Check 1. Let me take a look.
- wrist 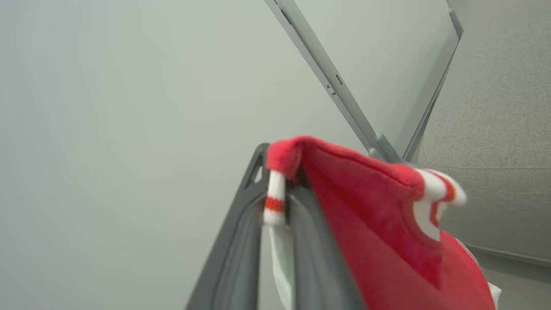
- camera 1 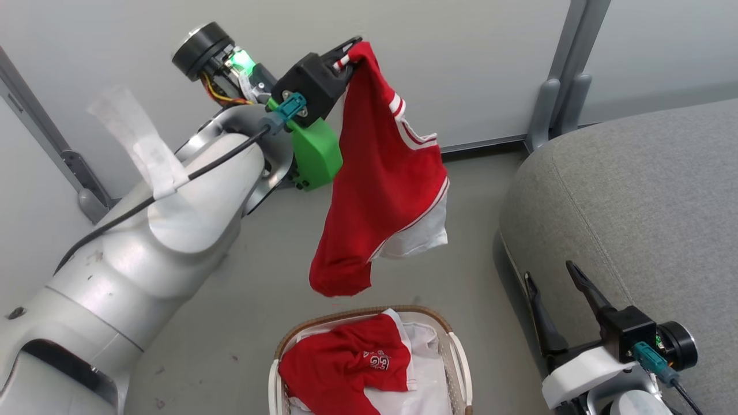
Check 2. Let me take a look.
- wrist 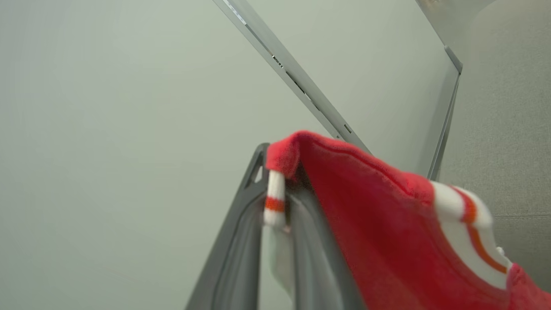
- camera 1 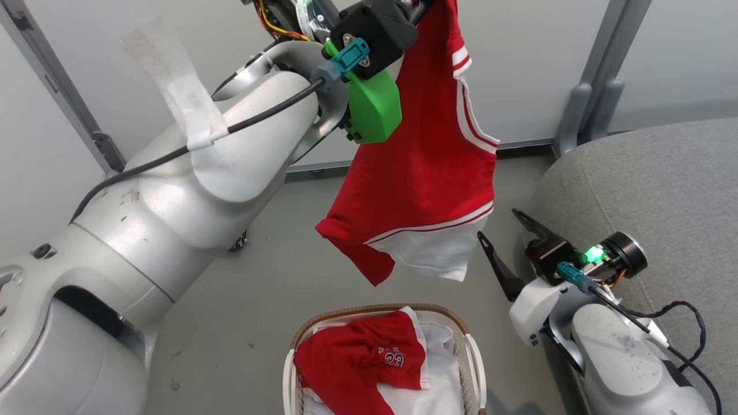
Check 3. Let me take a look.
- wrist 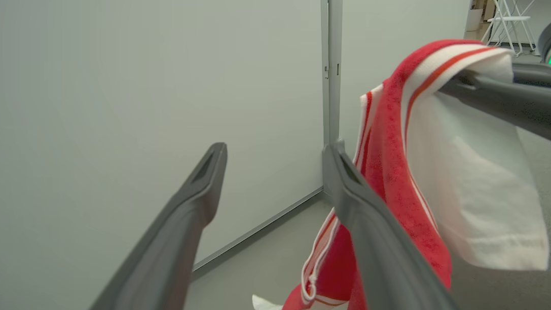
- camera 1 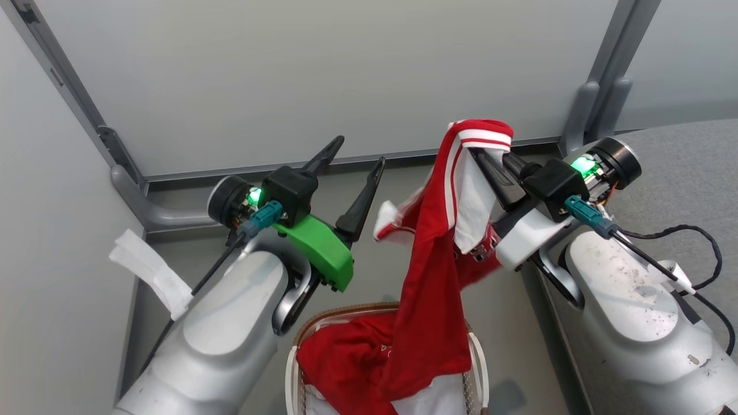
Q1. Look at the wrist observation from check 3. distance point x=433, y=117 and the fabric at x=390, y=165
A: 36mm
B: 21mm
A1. A

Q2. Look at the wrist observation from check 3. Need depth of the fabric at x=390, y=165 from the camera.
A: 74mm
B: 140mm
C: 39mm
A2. B

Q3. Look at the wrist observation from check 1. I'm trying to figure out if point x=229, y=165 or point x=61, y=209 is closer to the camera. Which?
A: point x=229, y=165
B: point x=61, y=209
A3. B

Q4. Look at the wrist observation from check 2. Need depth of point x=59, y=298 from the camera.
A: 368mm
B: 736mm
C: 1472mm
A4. A

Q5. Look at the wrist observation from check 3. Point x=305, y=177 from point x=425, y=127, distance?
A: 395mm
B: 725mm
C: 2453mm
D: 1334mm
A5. B

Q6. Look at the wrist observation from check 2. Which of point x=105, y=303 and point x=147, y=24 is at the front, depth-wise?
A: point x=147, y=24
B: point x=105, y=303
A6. B

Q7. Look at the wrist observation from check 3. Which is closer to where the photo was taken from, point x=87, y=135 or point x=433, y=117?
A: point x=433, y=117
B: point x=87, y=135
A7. A

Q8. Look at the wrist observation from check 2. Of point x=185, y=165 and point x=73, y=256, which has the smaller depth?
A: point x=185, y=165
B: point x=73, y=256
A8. B

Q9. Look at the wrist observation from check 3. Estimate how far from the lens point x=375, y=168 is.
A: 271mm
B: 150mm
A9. B

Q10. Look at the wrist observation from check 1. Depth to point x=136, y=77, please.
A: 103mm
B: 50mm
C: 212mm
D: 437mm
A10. D

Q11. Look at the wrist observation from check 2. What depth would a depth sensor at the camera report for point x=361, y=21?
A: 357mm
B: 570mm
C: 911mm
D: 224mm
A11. C

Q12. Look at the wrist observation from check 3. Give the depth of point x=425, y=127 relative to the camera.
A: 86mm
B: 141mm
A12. B

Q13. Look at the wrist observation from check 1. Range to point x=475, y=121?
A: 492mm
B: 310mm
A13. A

